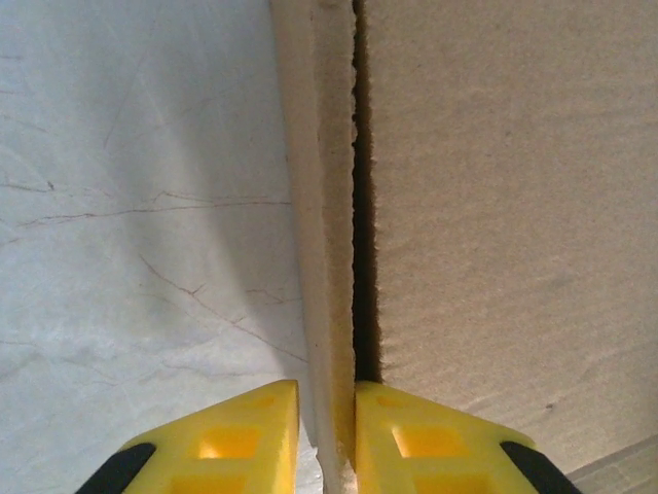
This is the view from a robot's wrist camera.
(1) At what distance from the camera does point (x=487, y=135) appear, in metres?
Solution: ~0.112 metres
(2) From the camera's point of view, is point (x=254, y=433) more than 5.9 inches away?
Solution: no
